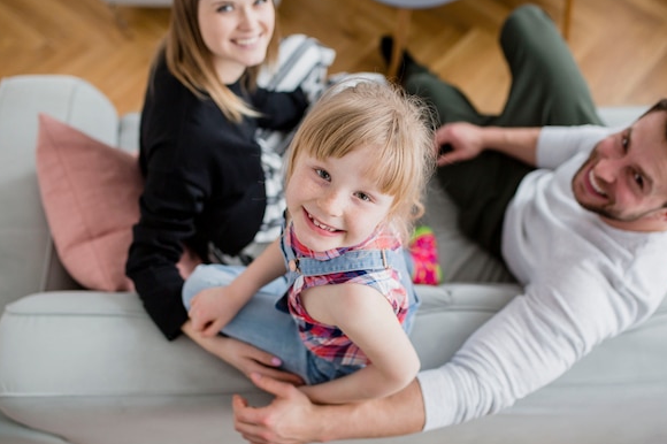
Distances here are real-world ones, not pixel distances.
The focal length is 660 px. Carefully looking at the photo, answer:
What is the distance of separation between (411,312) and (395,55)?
4.02ft

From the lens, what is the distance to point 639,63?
2230 mm

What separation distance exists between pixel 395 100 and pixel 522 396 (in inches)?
21.1

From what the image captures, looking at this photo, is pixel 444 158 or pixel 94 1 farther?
pixel 94 1

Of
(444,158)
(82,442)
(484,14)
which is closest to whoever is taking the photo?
(82,442)

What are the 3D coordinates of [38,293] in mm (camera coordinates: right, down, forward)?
(-514, 125, 1154)

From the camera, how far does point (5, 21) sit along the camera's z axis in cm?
233

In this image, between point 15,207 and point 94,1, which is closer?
point 15,207

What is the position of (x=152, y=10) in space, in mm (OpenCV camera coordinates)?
(-650, -757, 2373)

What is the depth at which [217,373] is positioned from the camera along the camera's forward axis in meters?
1.06

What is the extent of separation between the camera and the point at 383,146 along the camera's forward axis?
0.79 m

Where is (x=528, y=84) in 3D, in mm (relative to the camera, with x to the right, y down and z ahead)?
(457, -322, 1540)

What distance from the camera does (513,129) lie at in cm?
147

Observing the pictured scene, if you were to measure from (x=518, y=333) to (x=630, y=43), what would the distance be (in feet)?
5.23

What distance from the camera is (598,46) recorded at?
2274 millimetres

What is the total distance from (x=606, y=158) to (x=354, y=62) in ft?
4.03

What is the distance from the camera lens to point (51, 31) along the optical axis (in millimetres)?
2316

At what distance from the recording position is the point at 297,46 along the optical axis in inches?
61.4

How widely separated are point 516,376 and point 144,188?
73 cm

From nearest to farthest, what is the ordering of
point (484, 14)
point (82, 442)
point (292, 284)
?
point (292, 284), point (82, 442), point (484, 14)

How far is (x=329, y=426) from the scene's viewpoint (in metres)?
1.04

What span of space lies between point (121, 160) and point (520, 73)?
94 centimetres
